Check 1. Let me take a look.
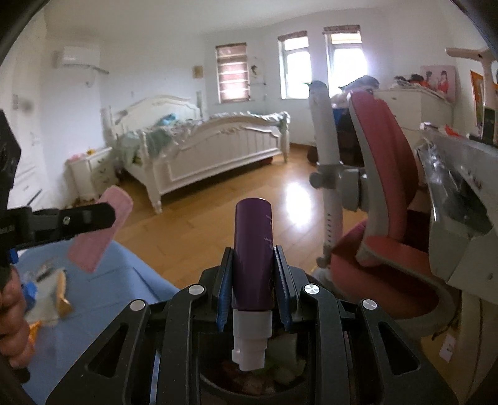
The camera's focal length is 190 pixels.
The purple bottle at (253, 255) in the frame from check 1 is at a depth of 10.7 cm.
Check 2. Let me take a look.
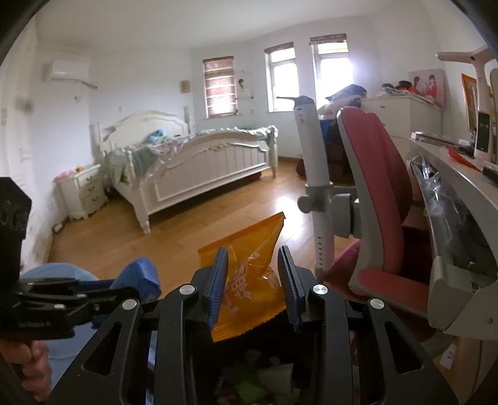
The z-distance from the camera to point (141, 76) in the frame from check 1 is 240.4 cm.
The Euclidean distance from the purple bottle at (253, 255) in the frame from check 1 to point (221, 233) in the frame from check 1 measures 116.6 cm.
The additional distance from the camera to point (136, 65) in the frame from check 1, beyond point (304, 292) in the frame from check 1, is 215.5 cm.
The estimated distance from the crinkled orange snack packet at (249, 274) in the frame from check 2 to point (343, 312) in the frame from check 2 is 6.8 cm.
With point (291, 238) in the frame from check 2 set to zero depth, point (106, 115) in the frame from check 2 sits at 98.3 cm.
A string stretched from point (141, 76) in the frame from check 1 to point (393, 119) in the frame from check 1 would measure 374.7 cm.
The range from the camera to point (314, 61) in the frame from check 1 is 247.1 cm.
